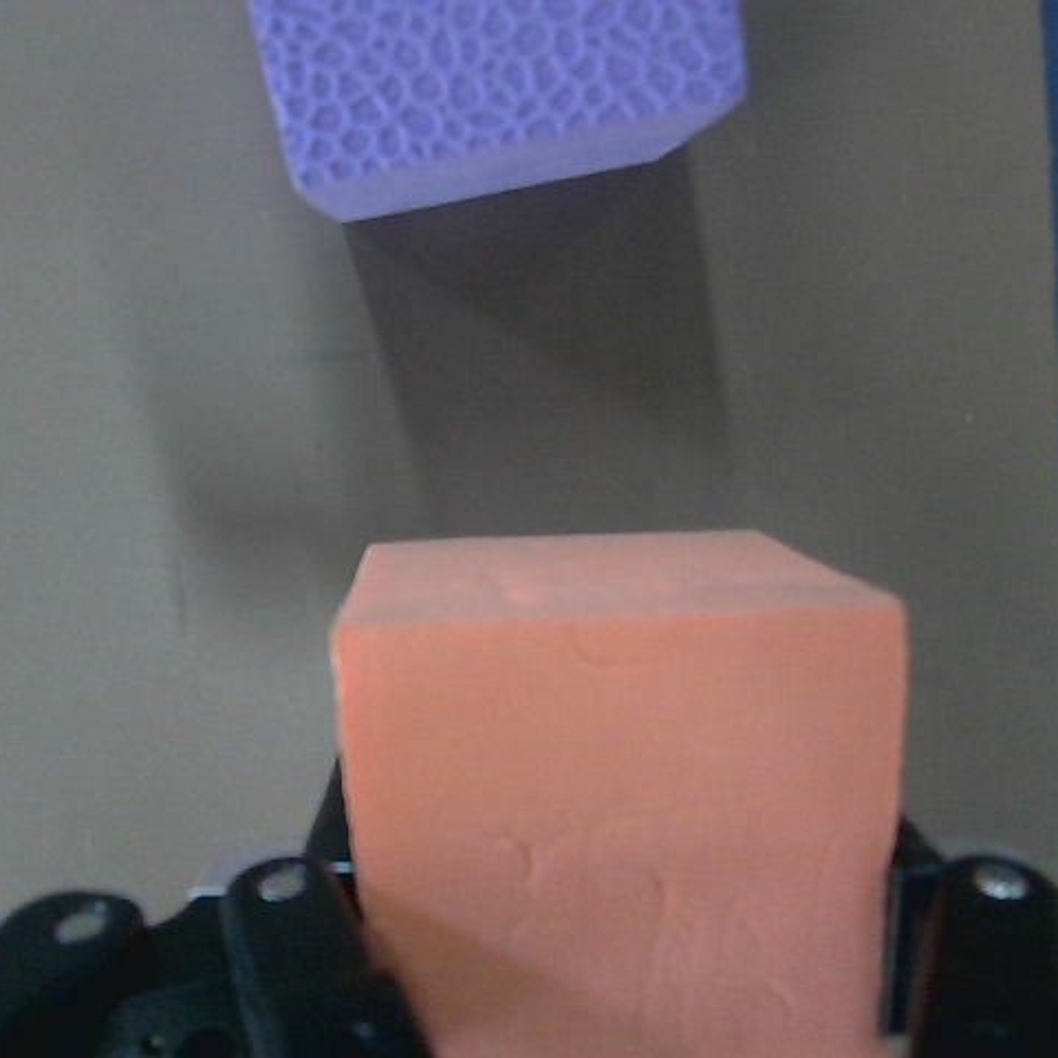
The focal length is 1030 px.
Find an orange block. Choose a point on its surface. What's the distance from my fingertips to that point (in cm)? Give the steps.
Where the fingertips would meet: pixel (592, 776), depth ≈ 15.9 cm
Orange block: pixel (620, 748), depth ≈ 11.3 cm
Ahead = object depth - fingertip depth = 11.3 - 15.9 = -4.6 cm
Right of the fingertips ≈ 0.0 cm
Down from the fingertips ≈ -1.4 cm
Straight-line distance = √(ahead² + right² + down²) = √((-4.6)² + 0.0² + (-1.4)²) = 4.8 cm
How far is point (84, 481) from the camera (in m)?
0.192
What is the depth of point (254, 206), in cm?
18.5
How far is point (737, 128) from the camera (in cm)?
18.9
